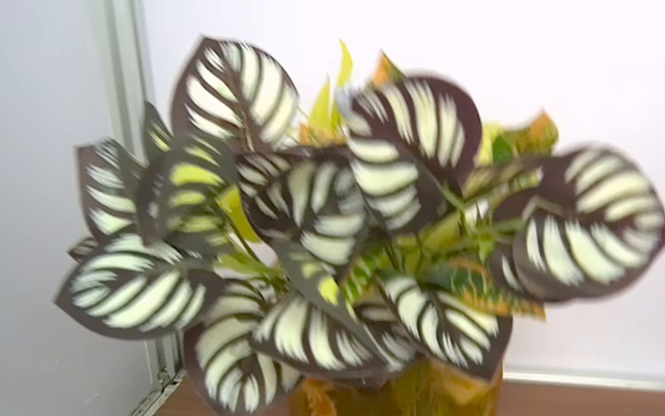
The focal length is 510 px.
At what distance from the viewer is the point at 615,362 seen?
0.501 meters

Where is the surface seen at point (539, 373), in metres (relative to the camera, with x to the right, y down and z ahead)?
(0.214, 0.160, 0.496)

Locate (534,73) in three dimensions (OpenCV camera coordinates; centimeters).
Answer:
(19.0, -11.5, 46.5)

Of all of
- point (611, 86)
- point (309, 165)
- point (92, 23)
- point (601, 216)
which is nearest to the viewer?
point (309, 165)

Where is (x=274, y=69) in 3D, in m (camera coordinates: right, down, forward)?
(-0.026, -0.060, 0.257)

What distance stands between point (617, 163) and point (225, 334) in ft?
0.578

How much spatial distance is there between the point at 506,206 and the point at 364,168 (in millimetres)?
81

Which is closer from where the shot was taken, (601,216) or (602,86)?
(601,216)

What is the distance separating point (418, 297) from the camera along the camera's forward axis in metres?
0.209

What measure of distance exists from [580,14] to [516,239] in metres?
0.324

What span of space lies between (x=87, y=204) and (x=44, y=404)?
299mm

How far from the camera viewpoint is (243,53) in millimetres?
254

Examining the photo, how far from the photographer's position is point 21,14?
437mm

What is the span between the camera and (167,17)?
21.54 inches

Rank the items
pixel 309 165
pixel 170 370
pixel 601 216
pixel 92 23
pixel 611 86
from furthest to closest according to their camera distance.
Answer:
pixel 170 370, pixel 92 23, pixel 611 86, pixel 601 216, pixel 309 165

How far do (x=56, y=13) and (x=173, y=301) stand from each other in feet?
1.215

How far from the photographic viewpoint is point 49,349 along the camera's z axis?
0.446 metres

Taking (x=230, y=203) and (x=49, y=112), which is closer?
(x=230, y=203)

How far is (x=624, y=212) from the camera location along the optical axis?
7.96 inches

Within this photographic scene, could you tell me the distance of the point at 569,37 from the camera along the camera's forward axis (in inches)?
17.71

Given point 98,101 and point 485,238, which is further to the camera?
point 98,101

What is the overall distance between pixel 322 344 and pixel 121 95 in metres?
0.434

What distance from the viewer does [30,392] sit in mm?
424
